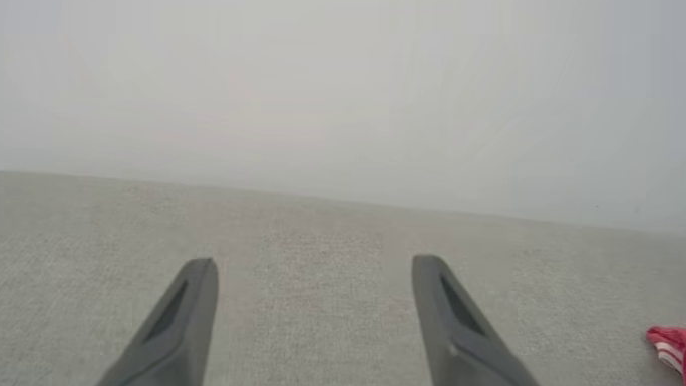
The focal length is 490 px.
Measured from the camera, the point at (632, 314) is 35.1 cm away.
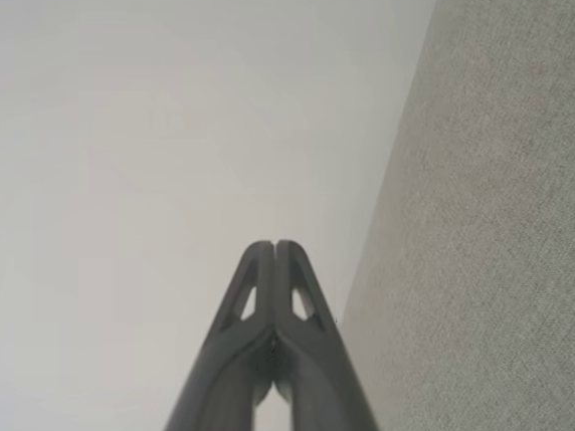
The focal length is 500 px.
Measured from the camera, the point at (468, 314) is 27.0 cm away.
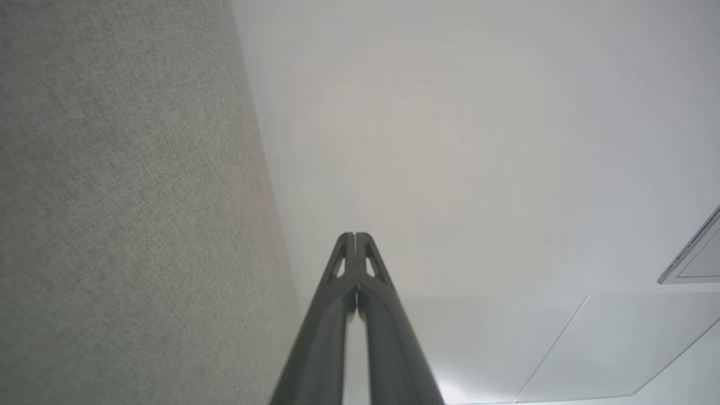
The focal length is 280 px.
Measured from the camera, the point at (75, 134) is 12.3 cm away.
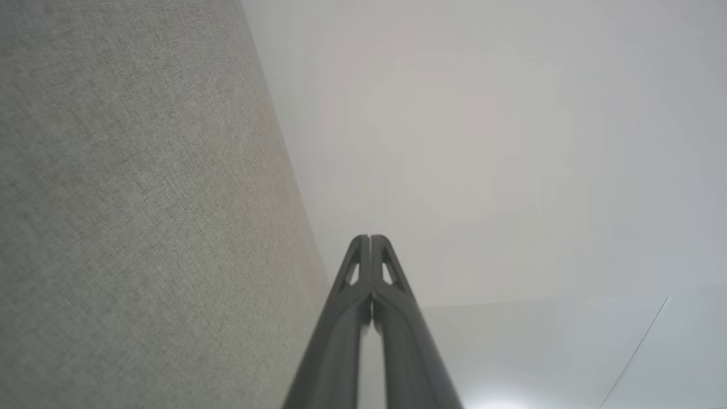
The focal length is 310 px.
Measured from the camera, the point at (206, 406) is 20.4 cm away.
